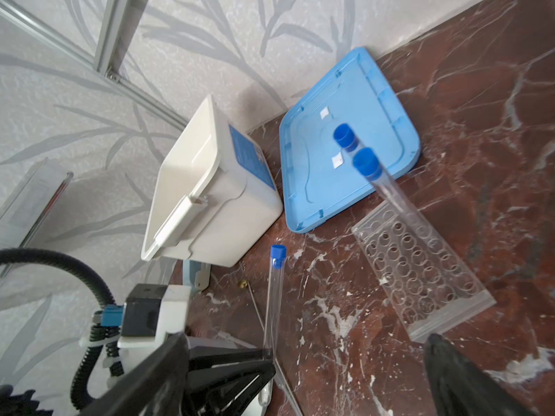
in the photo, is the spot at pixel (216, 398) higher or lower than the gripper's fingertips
lower

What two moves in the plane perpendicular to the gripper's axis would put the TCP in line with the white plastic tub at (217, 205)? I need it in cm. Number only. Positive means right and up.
-13.8, -8.4

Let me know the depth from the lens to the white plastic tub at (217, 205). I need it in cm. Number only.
39.4

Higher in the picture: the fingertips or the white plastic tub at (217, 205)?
the white plastic tub at (217, 205)

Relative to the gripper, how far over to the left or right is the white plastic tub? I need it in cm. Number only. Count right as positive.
-13.8

